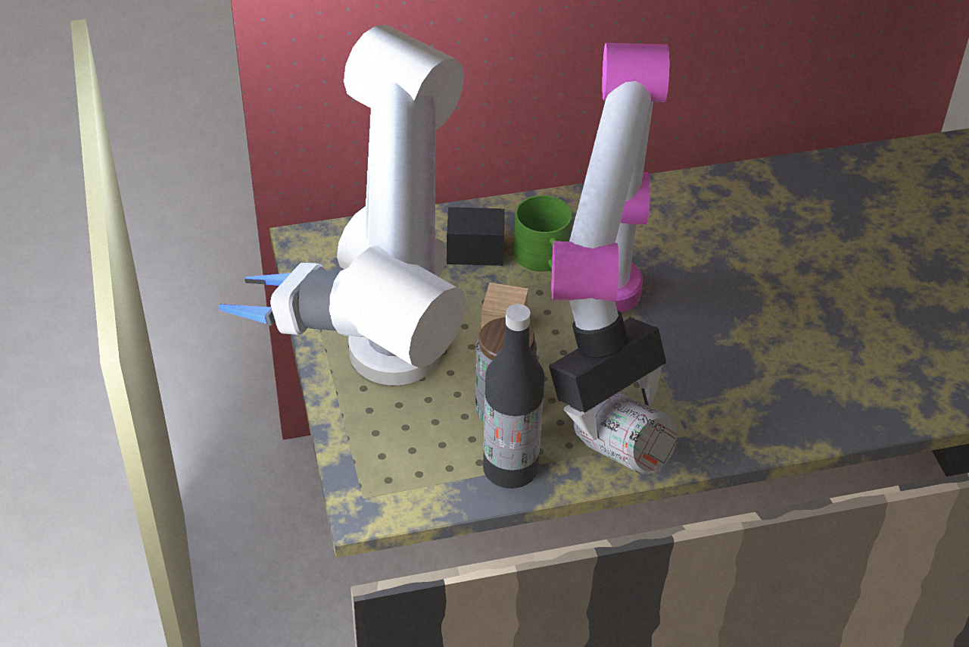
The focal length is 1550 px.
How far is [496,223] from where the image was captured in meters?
2.368

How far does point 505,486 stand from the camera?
2097 millimetres

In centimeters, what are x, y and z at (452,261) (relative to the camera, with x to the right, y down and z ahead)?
(-5.0, -9.5, 239.4)

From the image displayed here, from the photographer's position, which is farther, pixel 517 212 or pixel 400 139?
pixel 517 212

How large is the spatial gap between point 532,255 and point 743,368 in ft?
1.199

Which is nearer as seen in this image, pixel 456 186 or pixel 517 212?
pixel 517 212

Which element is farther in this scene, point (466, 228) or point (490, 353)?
point (466, 228)

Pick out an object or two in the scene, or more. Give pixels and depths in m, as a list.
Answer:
- box (475, 236): 2.355 m
- jar (632, 434): 2.008 m

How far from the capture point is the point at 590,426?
2.028 meters

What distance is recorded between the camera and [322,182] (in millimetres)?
2604

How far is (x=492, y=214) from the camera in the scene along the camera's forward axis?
2383 millimetres

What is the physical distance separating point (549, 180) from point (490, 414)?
808 millimetres

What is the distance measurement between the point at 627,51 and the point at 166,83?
208.5 centimetres

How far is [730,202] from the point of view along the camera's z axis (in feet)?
8.238

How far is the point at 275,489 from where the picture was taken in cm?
296.2

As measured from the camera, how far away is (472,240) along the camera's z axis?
2361 mm

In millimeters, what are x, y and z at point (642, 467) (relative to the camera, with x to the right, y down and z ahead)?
(206, 188, 2027)

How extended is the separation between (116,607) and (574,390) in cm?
117.9
